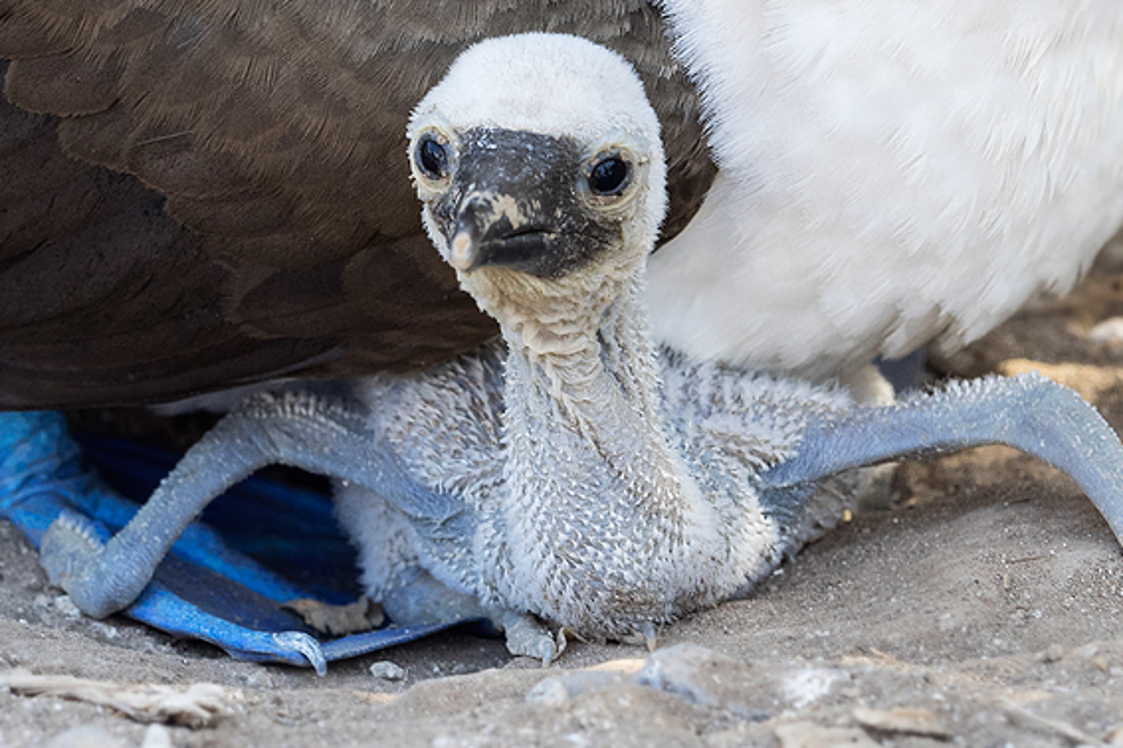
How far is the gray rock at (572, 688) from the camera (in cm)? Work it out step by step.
Endpoints: (526, 701), (632, 675)
Physical size ≈ 15.0 cm
Apparent size = √((632 − 526)² + (701 − 675)²) = 109 px
Focal length ≈ 1610 px
Distance from the camera = focal length × physical size ÷ apparent size = 1610 × 15.0 ÷ 109 = 221.6 cm
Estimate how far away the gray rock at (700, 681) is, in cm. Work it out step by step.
Endpoints: (645, 659), (782, 707)
Physical size ≈ 20.1 cm
Apparent size = √((782 − 645)² + (707 − 659)²) = 145 px
Distance from the camera = focal length × physical size ÷ apparent size = 1610 × 20.1 ÷ 145 = 223.2 cm
